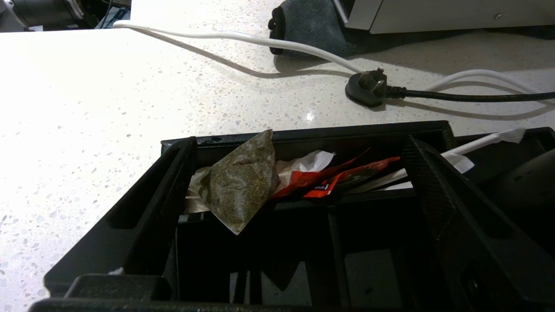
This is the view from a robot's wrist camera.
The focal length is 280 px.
I'd like the distance from the camera to the point at <226, 179>.
Options: 1059 mm | 259 mm | 128 mm | 524 mm
Answer: 128 mm
Hey, which is nearer the camera, the point at <454, 42> or the point at <404, 194>?
Options: the point at <404, 194> | the point at <454, 42>
Answer: the point at <404, 194>
Calculate the distance from the point at <201, 200> to the point at <264, 153>.
Options: 76 mm | 39 mm | 146 mm
Answer: 39 mm
distance from camera to the point at <122, 253>?
Options: 102 mm | 152 mm | 68 mm
Answer: 68 mm
depth from camera for the point at <264, 153>
Options: 133 mm | 391 mm | 671 mm | 228 mm
Answer: 133 mm
